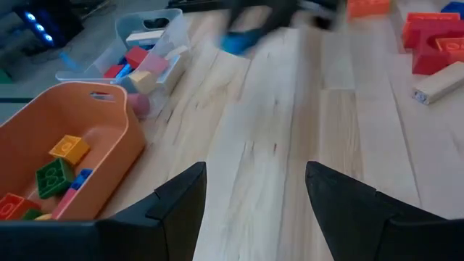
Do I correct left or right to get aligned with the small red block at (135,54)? left
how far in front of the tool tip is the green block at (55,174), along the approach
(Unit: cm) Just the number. 15.3
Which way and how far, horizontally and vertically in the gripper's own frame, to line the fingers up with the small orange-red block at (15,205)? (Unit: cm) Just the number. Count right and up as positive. -26.9, -12.0
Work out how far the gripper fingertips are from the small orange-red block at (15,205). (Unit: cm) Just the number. 32.3
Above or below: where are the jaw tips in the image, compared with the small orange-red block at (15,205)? above
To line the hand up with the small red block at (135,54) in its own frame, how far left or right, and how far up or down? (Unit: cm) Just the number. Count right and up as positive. -17.5, 4.5
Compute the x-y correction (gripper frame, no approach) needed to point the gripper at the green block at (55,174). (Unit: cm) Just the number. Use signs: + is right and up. -23.0, -9.0
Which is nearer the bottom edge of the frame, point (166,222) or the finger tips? point (166,222)
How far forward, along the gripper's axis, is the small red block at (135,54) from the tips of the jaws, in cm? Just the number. 31.2
